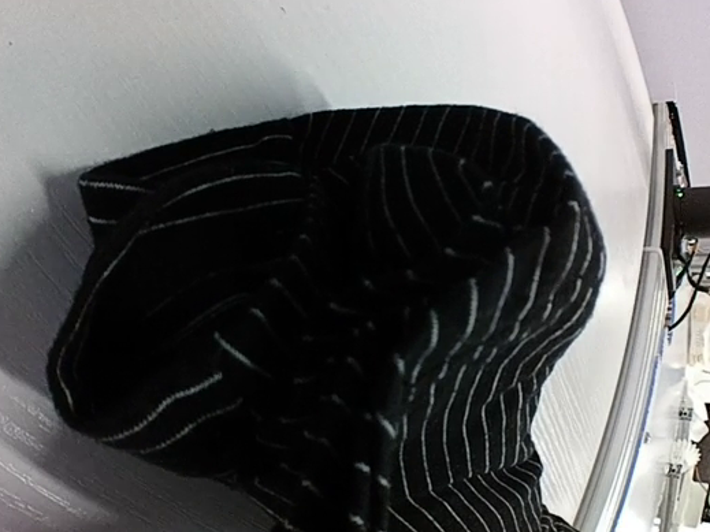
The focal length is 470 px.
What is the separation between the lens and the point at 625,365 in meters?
0.337

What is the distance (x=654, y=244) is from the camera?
1.334 ft

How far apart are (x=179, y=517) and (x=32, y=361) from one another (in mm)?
41

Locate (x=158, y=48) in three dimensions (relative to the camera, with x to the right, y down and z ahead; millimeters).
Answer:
(-36, -41, 75)

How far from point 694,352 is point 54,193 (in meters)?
0.990

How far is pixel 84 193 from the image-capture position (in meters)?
0.063

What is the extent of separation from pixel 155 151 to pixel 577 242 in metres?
0.068

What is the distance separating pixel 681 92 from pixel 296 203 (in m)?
0.693

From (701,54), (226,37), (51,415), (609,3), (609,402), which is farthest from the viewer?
(701,54)

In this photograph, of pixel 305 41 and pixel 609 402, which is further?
pixel 609 402

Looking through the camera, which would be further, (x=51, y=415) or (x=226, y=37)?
(x=226, y=37)

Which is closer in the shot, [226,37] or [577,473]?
[226,37]

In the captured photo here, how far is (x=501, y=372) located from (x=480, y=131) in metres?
0.041

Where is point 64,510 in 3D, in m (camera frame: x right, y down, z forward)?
(-0.049, 0.041, 0.060)

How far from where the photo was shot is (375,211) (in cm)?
6.8

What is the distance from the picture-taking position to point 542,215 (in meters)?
0.062

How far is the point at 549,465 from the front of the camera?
0.686 feet

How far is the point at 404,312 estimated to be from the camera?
0.059 m

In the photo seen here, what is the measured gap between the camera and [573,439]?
0.775ft

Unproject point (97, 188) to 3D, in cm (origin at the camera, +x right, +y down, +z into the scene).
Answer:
(-3.9, -1.2, 6.3)

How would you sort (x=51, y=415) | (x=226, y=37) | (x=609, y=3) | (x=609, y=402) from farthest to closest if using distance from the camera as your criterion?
(x=609, y=3) > (x=609, y=402) > (x=226, y=37) > (x=51, y=415)

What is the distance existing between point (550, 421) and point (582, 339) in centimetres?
5.7

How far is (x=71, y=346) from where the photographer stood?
0.048m
